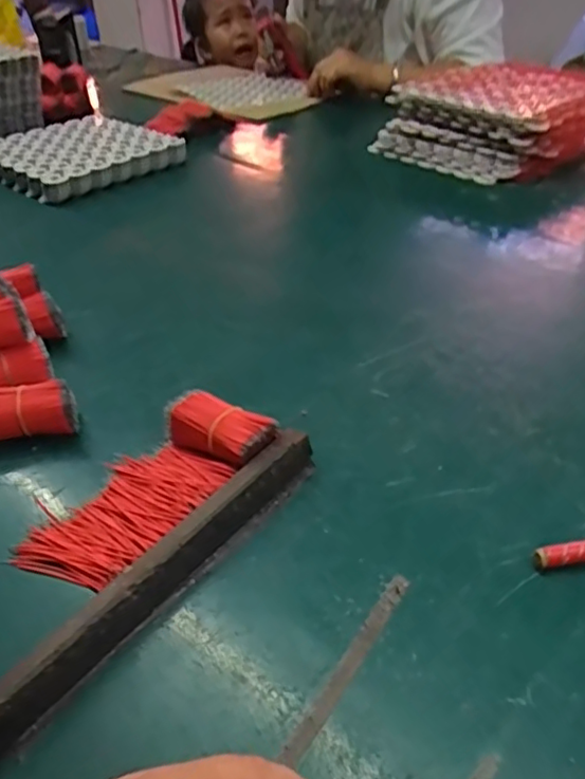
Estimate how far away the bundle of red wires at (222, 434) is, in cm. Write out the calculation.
Edge pixels: (167, 410), (266, 445)
Actual size ≈ 6.8 cm
Size in pixels = √((266 - 167)² + (445 - 410)²) = 105 px
Focal length ≈ 630 px
Depth = focal length × actual size / size in pixels = 630 × 6.8 / 105 = 40.8 cm
